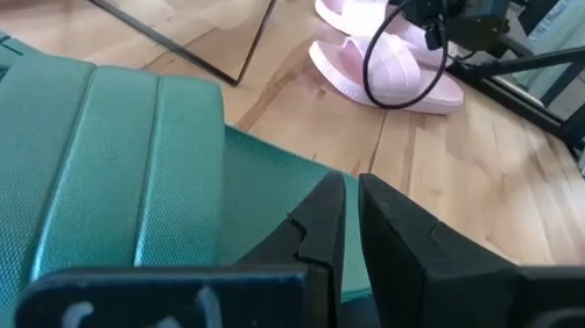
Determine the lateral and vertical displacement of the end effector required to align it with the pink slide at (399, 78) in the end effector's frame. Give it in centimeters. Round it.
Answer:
The gripper should go 9 centimeters to the right and 5 centimeters down.
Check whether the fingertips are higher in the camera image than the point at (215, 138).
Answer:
No.
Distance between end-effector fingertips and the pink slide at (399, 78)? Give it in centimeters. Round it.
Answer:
It measures 38 centimeters.
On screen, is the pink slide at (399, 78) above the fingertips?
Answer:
Yes.
